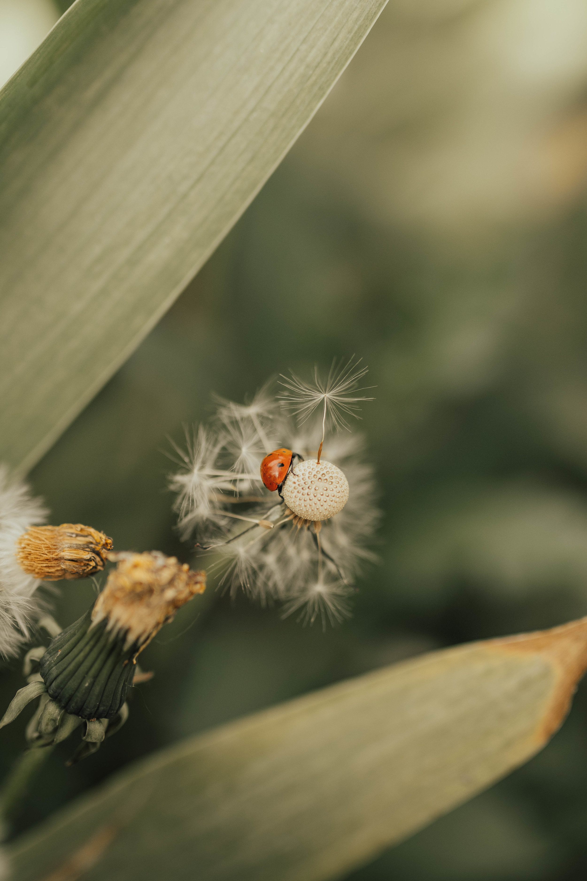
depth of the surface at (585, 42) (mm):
122
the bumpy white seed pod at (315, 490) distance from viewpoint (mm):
86
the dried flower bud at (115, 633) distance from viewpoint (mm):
75
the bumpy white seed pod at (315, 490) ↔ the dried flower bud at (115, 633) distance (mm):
33
